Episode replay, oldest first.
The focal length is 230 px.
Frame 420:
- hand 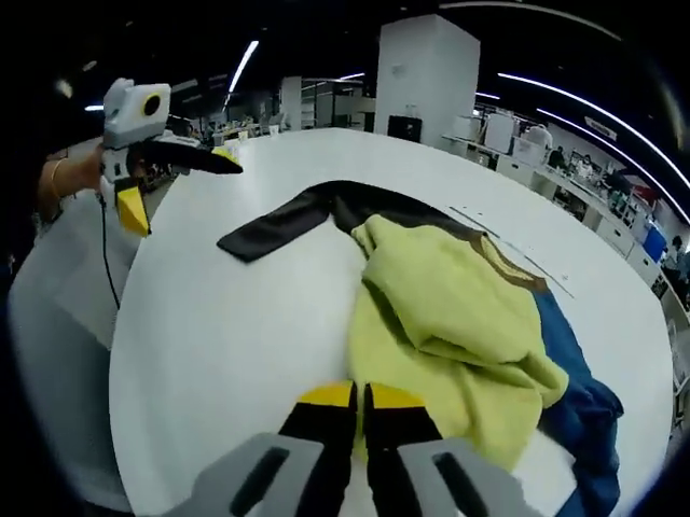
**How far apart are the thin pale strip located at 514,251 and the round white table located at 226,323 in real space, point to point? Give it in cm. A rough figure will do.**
40

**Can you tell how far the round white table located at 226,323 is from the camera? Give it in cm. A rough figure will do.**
18

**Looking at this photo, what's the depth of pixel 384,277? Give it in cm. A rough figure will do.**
19

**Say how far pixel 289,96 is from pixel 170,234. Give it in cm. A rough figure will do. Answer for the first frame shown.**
621

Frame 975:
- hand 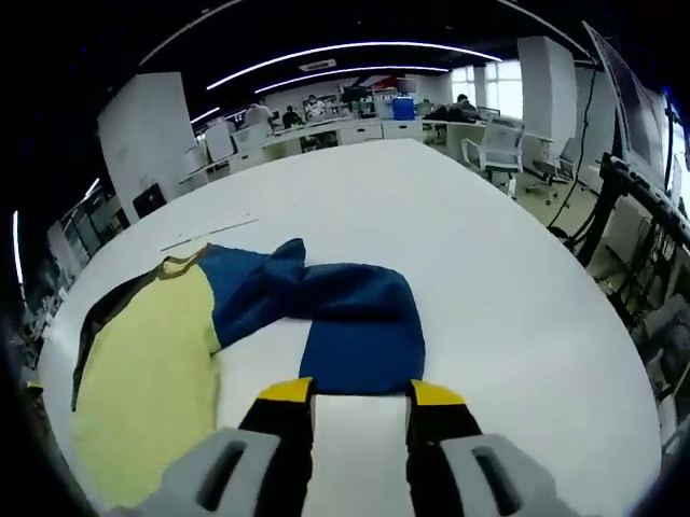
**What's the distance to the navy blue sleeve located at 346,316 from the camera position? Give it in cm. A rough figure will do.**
19

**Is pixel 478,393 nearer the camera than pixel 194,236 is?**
yes

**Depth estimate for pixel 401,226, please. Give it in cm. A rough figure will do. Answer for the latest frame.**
29

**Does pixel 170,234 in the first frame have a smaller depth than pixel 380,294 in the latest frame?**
no

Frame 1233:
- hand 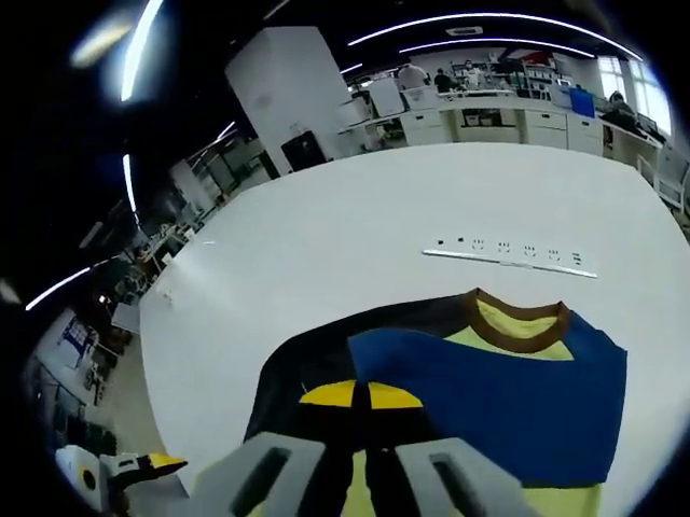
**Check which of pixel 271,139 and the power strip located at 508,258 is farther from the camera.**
pixel 271,139

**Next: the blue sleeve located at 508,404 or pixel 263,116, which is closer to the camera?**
blue sleeve located at 508,404

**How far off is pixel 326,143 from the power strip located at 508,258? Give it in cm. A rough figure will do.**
255

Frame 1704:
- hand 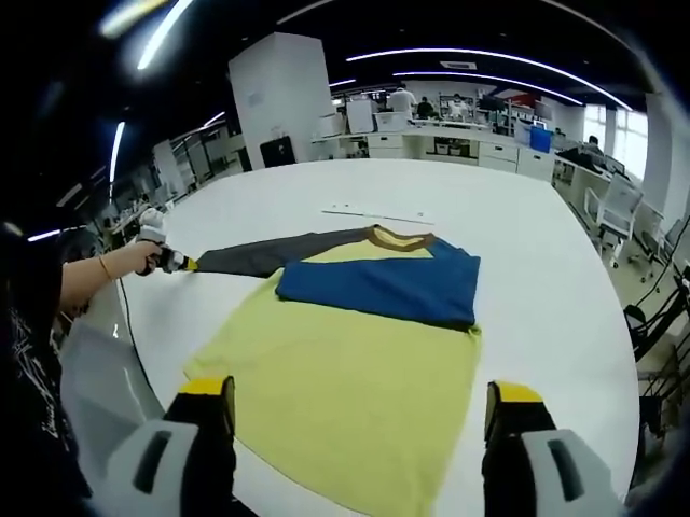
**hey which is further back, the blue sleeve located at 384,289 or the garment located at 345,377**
blue sleeve

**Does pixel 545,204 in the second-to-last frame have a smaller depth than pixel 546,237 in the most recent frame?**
yes

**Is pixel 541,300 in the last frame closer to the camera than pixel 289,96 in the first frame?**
yes

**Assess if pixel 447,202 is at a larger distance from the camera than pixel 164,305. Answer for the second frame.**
yes

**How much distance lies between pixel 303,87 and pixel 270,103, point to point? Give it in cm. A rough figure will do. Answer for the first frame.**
97

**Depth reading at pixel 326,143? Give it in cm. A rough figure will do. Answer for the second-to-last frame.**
227

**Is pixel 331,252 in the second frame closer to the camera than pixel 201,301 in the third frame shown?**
yes

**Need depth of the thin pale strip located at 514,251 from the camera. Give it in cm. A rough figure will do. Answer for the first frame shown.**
30

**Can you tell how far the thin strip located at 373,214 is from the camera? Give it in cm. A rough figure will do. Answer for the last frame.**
53

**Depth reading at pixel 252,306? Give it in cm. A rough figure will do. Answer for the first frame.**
20

